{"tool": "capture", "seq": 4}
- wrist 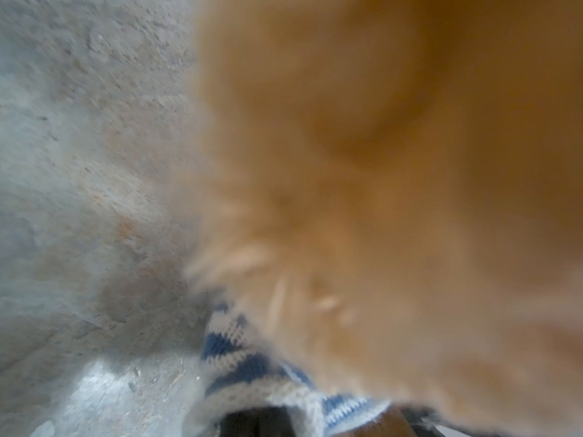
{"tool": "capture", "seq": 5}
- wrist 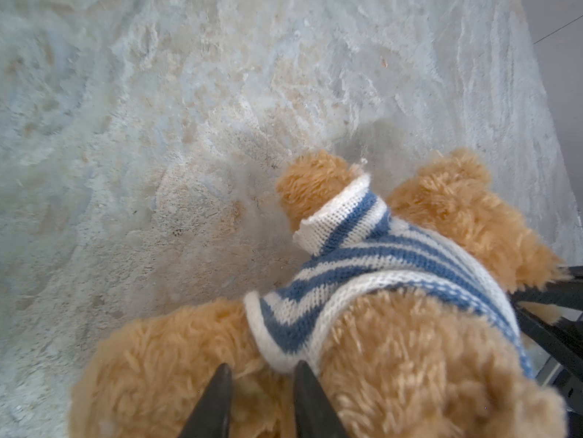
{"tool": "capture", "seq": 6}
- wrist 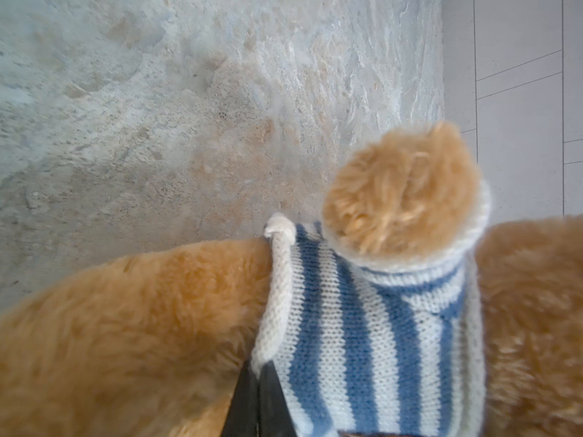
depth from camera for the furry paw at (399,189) Approximately 7.3 cm.
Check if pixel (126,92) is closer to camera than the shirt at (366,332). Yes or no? no
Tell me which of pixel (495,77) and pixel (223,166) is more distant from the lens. That would be pixel (495,77).
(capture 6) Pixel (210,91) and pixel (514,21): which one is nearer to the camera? Should be pixel (210,91).
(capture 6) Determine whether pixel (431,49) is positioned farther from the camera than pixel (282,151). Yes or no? yes
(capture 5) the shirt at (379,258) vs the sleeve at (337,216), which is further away It's the sleeve.
